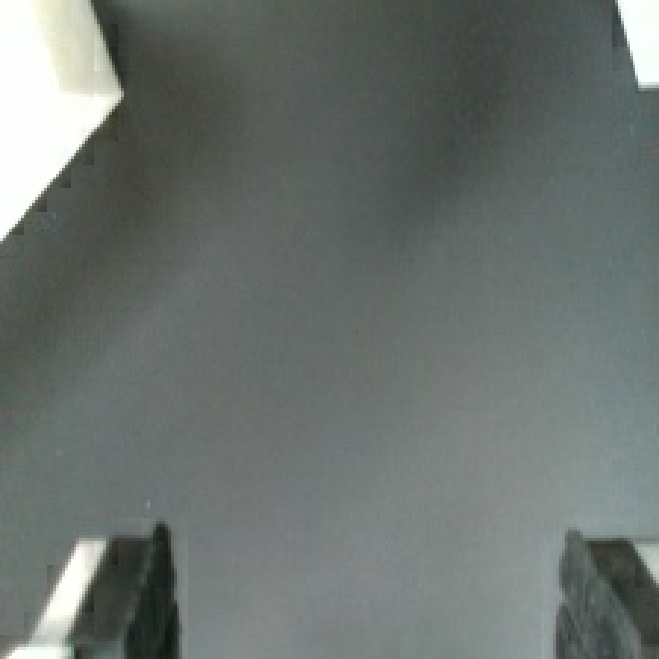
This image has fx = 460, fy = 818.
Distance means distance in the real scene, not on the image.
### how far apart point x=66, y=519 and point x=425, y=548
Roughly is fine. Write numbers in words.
One hundred twenty-three millimetres.

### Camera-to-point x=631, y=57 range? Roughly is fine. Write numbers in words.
One hundred twenty-eight millimetres.

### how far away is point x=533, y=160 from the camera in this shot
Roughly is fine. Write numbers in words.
One hundred thirty-four millimetres.

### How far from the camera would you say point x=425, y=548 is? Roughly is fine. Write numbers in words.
One hundred fifty-two millimetres.

